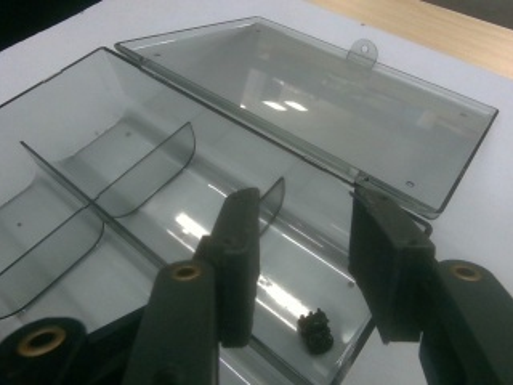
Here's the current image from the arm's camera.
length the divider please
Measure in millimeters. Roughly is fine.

57 millimetres

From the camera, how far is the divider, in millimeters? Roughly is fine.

168 millimetres

